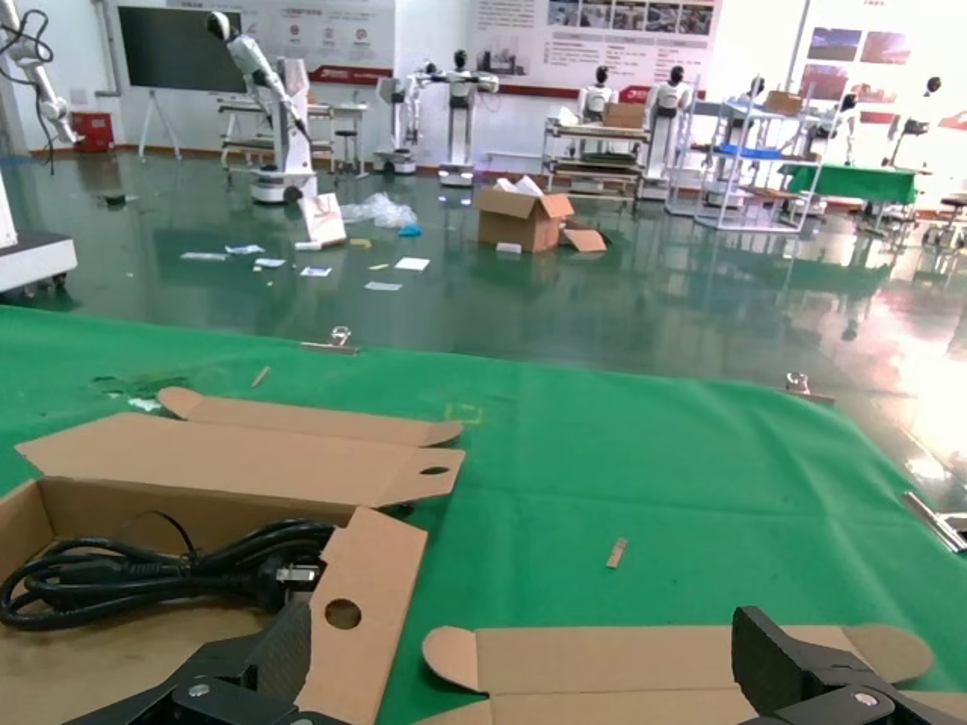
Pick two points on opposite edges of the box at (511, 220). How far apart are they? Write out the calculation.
Actual span ≈ 56.9 cm
Edge pixels: (479, 218), (558, 225)
Apparent span = √((558 − 479)² + (225 − 218)²) = 79 px
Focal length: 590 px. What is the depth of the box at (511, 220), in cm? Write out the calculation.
Depth = focal length × actual span ÷ apparent span = 590 × 56.9 ÷ 79 = 424.9 cm
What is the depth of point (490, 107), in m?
5.914
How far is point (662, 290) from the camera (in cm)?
366.2
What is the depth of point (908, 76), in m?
5.112
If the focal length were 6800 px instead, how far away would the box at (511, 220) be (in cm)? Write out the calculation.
Depth = focal length × actual span ÷ apparent span = 6800 × 56.9 ÷ 79 = 4897.7 cm
